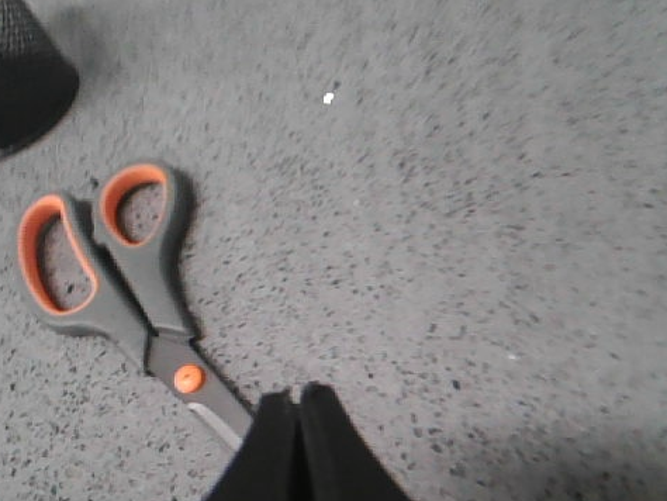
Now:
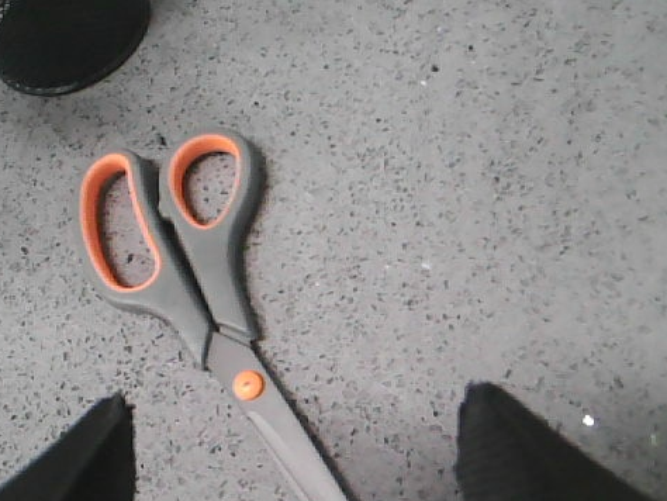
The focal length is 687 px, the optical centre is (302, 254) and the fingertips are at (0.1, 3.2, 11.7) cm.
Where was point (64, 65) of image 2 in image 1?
out of view
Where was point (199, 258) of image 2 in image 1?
[133, 273]
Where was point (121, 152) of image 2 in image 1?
[54, 194]
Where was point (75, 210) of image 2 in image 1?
[15, 254]
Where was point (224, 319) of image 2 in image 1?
[161, 323]
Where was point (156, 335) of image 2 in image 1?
[100, 353]
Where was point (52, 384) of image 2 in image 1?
[1, 415]
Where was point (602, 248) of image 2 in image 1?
[503, 205]
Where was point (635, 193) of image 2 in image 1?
[525, 155]
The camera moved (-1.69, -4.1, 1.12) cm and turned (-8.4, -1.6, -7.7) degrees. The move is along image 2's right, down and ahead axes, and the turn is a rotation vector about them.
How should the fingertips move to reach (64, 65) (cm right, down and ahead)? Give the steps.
In image 1: out of view, so can't triangulate
Depth by eye ≈ 31.6 cm
Right of the camera = (x - centre x) · depth / focal length = (64 - 302) · 31.6 / 687 = -10.9 cm
Down from the camera = (y - centre y) · depth / focal length = (65 - 254) · 31.6 / 687 = -8.7 cm
From the fingertips = (right, down, depth) - fingertips = (-10.9, -8.7, 31.6) - (0.1, 3.2, 11.7) = (-11.0, -11.9, 19.9) cm
Between the fingers? no
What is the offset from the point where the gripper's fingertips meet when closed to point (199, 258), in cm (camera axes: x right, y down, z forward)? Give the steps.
In image 1: (133, 273)
Lens distortion: small
Without the rotation = (133, 273) rotated by (8.4, 1.6, 7.7) degrees = (158, 151)
Disparity in y = 151 - 258 = -107 px
Pixels from centre = 151 - 254 = -103 px
Depth = (focal length · move down - pixels from centre · move ahead) / disparity = (687 · (-4.1) - (-103) · 1.12) / (-107) = (-2816.7 - (-115.36)) / (-107) = -2701.34 / (-107) = 25.2 cm
Right of the camera = (x - centre x) · depth / focal length = (199 - 302) · 25.2 / 687 = -3.8 cm
Down from the camera = (y - centre y) · depth / focal length = (258 - 254) · 25.2 / 687 = 0.1 cm
From the fingertips = (right, down, depth) - fingertips = (-3.8, 0.1, 25.2) - (0.1, 3.2, 11.7) = (-3.9, -3.1, 13.5) cm
Between the fingers? no
